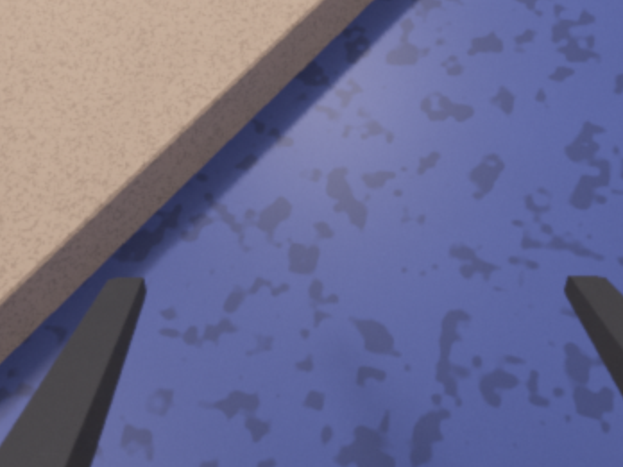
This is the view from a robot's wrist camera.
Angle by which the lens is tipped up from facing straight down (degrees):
24°
